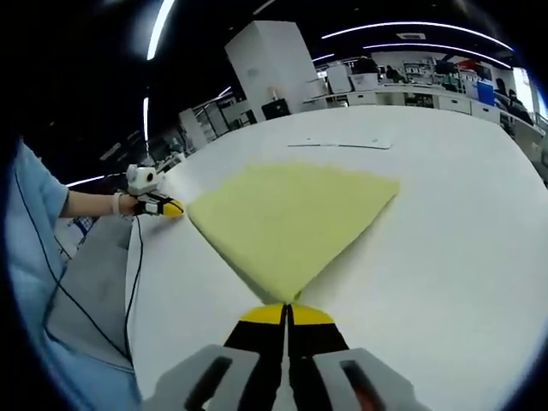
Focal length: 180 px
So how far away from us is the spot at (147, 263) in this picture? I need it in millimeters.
Approx. 282 millimeters.
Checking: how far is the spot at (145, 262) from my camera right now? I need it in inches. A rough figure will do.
Approx. 11 inches.
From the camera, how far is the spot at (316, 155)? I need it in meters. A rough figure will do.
Approx. 0.38 meters.
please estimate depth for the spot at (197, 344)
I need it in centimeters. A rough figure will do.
Approx. 13 centimeters.
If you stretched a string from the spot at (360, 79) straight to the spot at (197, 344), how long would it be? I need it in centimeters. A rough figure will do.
Approx. 249 centimeters.
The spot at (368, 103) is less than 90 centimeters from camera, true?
No.
